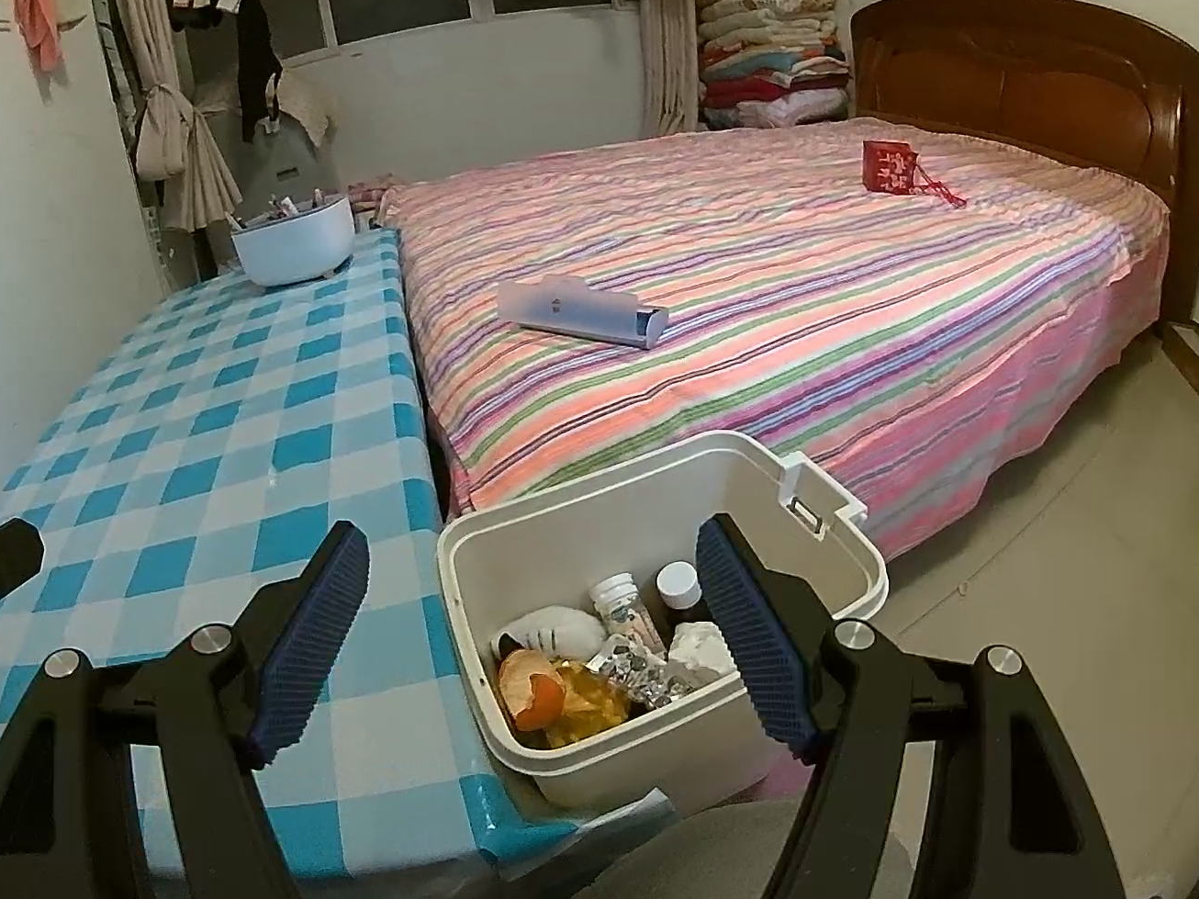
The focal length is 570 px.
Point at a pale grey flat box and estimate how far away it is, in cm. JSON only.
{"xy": [588, 315], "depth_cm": 51.3}
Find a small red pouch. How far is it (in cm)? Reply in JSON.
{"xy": [891, 168], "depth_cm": 89.0}
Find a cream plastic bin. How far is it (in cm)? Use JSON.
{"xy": [625, 747], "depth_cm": 21.0}
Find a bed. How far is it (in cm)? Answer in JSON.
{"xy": [809, 269], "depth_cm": 61.6}
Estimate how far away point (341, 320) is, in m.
0.718
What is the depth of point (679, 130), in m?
2.735
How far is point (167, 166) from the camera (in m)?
1.463
